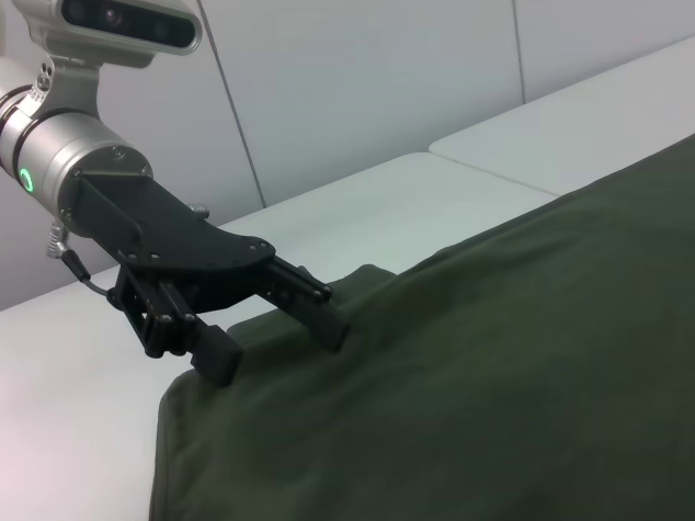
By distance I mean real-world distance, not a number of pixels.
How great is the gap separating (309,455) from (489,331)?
14.9 cm

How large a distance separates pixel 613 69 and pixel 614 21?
6.3 cm

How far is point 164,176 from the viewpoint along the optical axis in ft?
2.343

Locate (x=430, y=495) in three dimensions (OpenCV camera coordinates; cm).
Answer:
(4.2, 11.9, 33.9)

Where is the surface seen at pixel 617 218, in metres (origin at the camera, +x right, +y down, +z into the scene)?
(0.221, -0.034, 0.545)

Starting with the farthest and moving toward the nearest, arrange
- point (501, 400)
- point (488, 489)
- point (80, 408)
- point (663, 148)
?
1. point (663, 148)
2. point (80, 408)
3. point (501, 400)
4. point (488, 489)

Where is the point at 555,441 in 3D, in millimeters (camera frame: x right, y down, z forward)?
(109, 95, 350)

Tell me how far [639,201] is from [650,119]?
20.4 centimetres

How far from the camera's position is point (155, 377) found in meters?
0.497

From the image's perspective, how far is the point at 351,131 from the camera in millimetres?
796

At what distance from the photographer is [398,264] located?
0.567 meters

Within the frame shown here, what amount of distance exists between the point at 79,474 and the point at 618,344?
342 millimetres

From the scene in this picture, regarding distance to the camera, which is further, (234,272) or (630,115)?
(630,115)

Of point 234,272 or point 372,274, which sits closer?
point 234,272

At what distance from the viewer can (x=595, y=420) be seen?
356 mm

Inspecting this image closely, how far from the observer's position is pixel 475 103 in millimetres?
858

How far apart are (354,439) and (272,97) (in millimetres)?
462

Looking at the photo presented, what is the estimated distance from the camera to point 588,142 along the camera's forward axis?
70.5 cm

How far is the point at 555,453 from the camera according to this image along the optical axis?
343 millimetres

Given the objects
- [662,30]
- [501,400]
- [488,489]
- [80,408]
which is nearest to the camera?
[488,489]

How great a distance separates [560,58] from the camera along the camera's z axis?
2.897 feet

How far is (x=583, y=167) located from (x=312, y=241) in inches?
10.82

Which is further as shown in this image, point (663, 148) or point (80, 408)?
point (663, 148)
